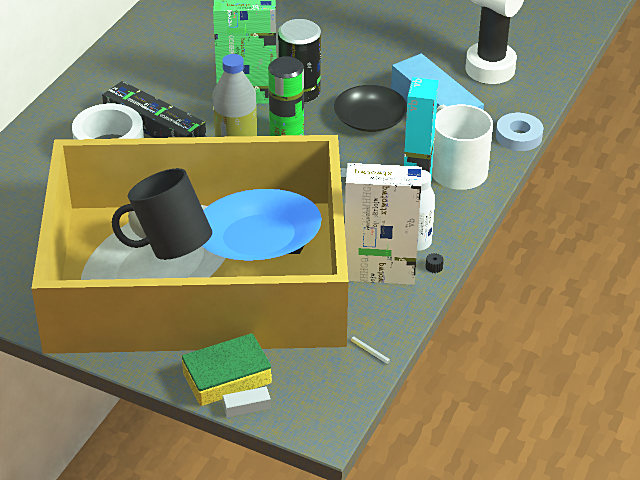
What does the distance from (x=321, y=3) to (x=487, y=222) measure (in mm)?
615

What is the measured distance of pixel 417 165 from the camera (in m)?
2.13

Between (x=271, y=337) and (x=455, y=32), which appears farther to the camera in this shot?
(x=455, y=32)

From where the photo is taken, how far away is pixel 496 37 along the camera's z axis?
236.3cm

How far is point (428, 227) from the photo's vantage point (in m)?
2.09

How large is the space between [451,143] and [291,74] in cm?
25.8

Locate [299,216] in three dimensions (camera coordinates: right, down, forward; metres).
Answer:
(-0.028, -0.032, 2.034)

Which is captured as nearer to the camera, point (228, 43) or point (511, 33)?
point (228, 43)

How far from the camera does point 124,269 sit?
206.9cm

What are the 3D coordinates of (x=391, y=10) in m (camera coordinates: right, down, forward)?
(0.123, -0.394, 2.564)

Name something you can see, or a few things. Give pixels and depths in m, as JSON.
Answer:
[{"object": "block", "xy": [246, 401], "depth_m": 1.880}, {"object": "mug", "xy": [461, 146], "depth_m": 2.161}]

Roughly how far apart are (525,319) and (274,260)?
1212mm

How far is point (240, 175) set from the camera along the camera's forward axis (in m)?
2.14

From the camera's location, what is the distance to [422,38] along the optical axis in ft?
8.21

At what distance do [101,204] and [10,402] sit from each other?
59.1 cm

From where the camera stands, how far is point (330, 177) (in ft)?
6.79

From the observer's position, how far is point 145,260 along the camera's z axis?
6.790 feet
